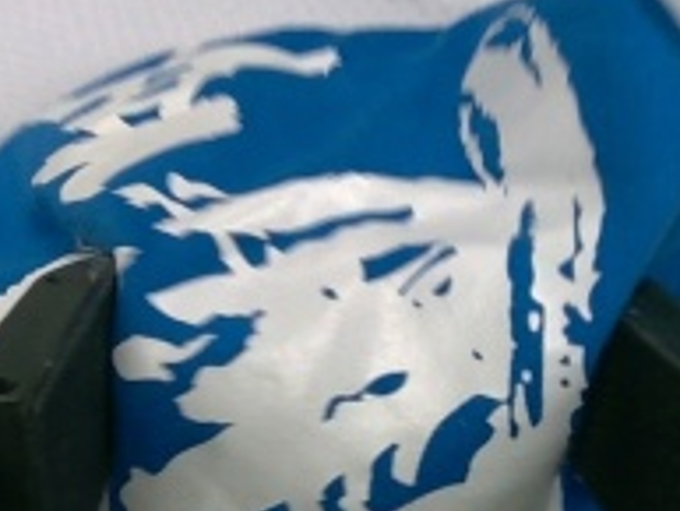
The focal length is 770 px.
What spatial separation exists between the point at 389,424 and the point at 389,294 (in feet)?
0.046

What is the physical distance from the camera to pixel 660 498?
0.269ft

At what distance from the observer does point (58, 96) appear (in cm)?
21.5

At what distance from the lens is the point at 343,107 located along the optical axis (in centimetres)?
10.6

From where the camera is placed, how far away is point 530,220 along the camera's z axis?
0.090 m

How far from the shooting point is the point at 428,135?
0.319 ft

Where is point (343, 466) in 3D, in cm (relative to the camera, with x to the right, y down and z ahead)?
(0.0, 2.2, 7.8)

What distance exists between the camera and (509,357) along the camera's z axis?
83mm

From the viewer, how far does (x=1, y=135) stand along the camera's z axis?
20.5 cm

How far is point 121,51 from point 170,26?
0.019 m

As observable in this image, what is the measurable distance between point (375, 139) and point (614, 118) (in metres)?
0.028

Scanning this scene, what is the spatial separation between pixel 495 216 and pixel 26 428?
56 mm

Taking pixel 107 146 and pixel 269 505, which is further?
pixel 107 146

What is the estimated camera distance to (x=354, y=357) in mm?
81

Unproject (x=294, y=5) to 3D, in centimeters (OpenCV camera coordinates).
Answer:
(-1.5, -8.1, 24.8)

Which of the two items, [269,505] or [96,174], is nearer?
[269,505]

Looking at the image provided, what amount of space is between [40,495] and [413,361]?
0.129 ft

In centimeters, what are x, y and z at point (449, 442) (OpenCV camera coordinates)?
(1.1, 1.9, 8.0)

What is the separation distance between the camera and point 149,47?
0.231m

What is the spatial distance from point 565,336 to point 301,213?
3.2 cm
